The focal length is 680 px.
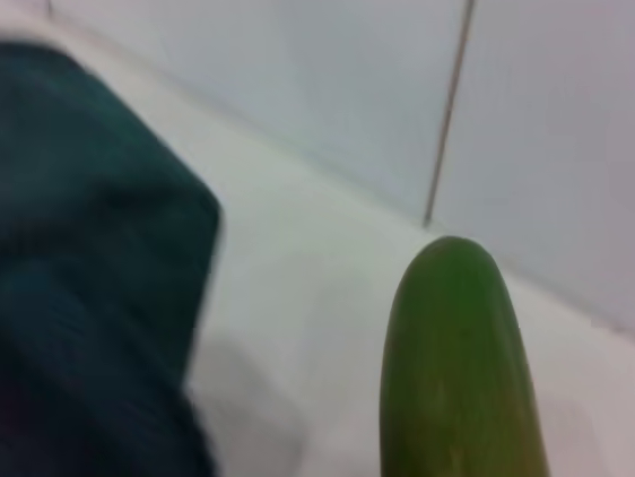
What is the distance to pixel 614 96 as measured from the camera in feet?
0.952

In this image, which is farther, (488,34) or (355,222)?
(355,222)

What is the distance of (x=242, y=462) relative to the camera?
275 millimetres

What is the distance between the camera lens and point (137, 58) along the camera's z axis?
19.99 inches

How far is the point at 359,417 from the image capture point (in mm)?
295

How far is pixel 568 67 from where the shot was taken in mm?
295

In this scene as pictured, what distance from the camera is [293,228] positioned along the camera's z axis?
15.26 inches

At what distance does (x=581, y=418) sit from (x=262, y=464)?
5.46 inches

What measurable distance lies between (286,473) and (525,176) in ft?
0.592

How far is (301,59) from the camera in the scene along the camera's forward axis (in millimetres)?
396

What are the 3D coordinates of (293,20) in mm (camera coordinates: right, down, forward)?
(-14, -122, 384)

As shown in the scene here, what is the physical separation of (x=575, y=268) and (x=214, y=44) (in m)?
0.258

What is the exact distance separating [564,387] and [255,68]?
0.836 feet

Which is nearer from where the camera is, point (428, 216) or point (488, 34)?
point (488, 34)

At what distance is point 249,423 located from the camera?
0.290 metres

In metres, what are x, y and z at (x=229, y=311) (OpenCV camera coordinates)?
(-0.044, 0.036, 0.340)

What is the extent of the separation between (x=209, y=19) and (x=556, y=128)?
0.228m

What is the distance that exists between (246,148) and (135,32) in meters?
0.133

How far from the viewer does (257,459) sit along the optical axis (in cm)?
27.7

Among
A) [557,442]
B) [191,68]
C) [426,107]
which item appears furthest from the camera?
[191,68]

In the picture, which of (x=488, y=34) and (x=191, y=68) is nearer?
(x=488, y=34)

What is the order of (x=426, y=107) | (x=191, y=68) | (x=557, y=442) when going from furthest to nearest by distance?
(x=191, y=68), (x=426, y=107), (x=557, y=442)

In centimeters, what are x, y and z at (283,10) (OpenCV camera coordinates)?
(-1.9, -12.7, 38.5)
